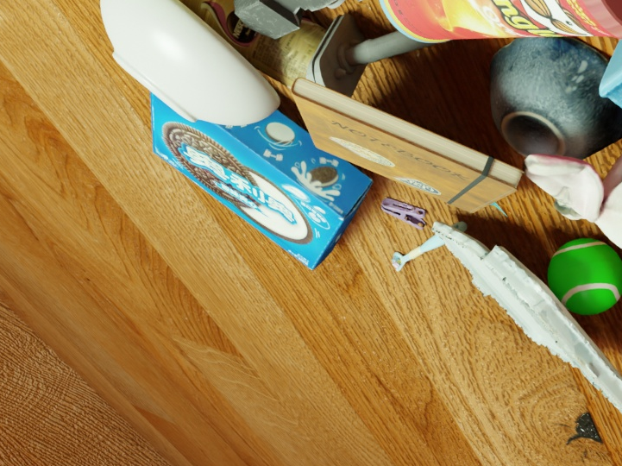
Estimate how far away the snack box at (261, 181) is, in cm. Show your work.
Opposite edges: (151, 94), (341, 235)
True span across the view ≈ 25.2 cm
Span in pixels = √((341 − 151)² + (235 − 94)²) = 237 px
Focal length ≈ 790 px
Distance = focal length × true span / span in pixels = 790 × 25.2 / 237 = 84.0 cm
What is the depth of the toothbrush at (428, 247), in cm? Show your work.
Opposite edges: (392, 264), (465, 222)
True span across the view ≈ 8.8 cm
Span in pixels = √((465 − 392)² + (264 − 222)²) = 84 px
Distance = focal length × true span / span in pixels = 790 × 8.8 / 84 = 82.8 cm
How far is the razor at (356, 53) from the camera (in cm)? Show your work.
Opposite edges: (307, 77), (431, 44)
True span across the view ≈ 9.8 cm
Span in pixels = √((431 − 307)² + (77 − 44)²) = 128 px
Distance = focal length × true span / span in pixels = 790 × 9.8 / 128 = 60.5 cm
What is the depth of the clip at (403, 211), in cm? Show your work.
Opposite edges: (380, 206), (425, 221)
True span across the view ≈ 4.8 cm
Span in pixels = √((425 − 380)² + (221 − 206)²) = 47 px
Distance = focal length × true span / span in pixels = 790 × 4.8 / 47 = 80.7 cm
